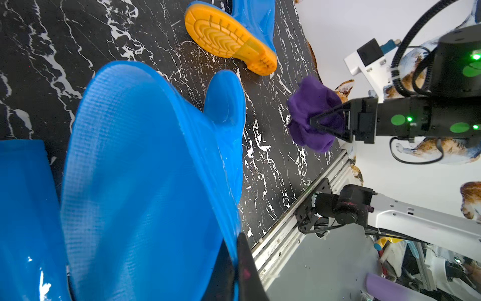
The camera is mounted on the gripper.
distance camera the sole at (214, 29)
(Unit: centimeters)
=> Approximately 32.3 centimeters.
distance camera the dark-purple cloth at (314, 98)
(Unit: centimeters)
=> Approximately 31.8 centimeters.
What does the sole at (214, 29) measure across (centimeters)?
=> roughly 7.6 centimeters
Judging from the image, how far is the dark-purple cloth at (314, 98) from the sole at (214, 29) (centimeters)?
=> Estimated: 22.8 centimeters.
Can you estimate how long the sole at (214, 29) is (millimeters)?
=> Approximately 222 millimeters.
